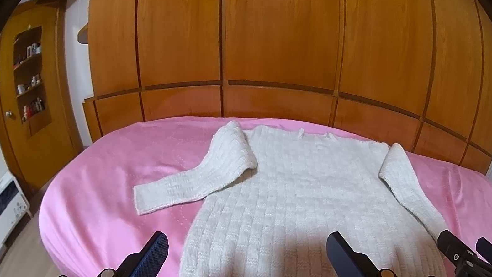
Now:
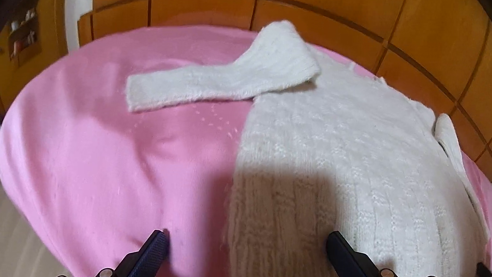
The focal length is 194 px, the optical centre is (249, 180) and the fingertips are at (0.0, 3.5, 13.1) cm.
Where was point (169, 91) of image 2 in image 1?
[157, 201]
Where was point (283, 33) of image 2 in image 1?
[226, 138]
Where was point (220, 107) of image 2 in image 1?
[185, 207]
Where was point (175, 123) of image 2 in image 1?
[161, 221]
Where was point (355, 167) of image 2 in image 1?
[252, 235]
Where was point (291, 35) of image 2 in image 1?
[231, 138]
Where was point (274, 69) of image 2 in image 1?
[220, 171]
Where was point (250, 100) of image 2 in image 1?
[202, 200]
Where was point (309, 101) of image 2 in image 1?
[242, 190]
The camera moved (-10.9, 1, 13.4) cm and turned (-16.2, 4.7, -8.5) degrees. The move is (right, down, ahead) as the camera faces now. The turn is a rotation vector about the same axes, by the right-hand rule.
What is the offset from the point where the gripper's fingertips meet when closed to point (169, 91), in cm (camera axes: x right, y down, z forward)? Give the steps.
Match in image 1: (157, 201)
Lens distortion: too large to triangulate
Estimated depth ≈ 16.2 cm
Right of the camera ≈ -7.8 cm
Down from the camera ≈ -8.6 cm
From the fingertips = (right, down, depth) − fingertips = (-7.8, -8.6, 16.2) − (0.0, 3.5, 13.1) = (-7.8, -12.1, 3.1) cm
If I closed now, would that point be between the fingertips? no
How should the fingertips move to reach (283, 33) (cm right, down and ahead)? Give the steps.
Match in image 1: (226, 138)
Lens distortion: too large to triangulate
Estimated depth ≈ 22.1 cm
Right of the camera ≈ 4.9 cm
Down from the camera ≈ -21.5 cm
From the fingertips = (right, down, depth) − fingertips = (4.9, -21.5, 22.1) − (0.0, 3.5, 13.1) = (4.9, -25.0, 9.0) cm
If I closed now, would that point be between the fingertips? no
